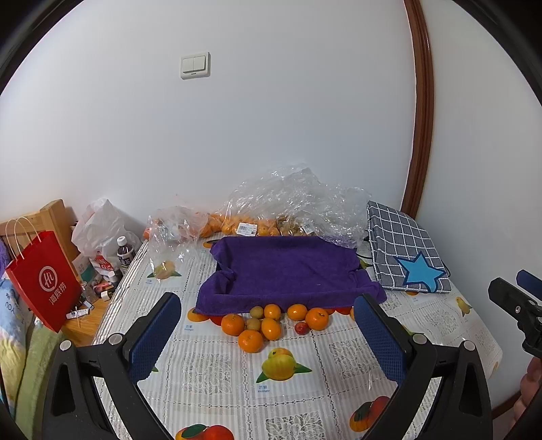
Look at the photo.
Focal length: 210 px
1. I want to know how far point 163,190 is from the camera.
Options: 113.7 centimetres | 62.9 centimetres
62.9 centimetres
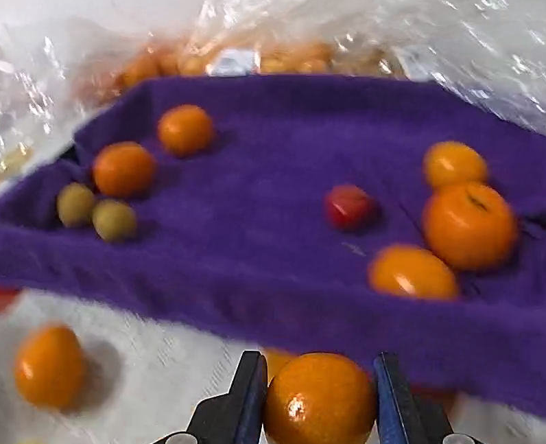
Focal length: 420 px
2. I want to know how far point 492,316 is from the camera.
Options: 46.9 centimetres | 90.3 centimetres | 24.3 centimetres | 12.6 centimetres
12.6 centimetres
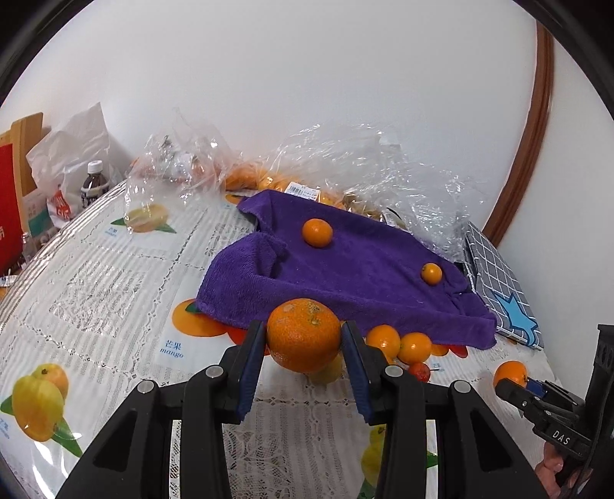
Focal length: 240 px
3. I want to know how far point 130,371 is from the camera.
Options: 46.3 centimetres | 22.7 centimetres | 94.5 centimetres | 11.1 centimetres
11.1 centimetres
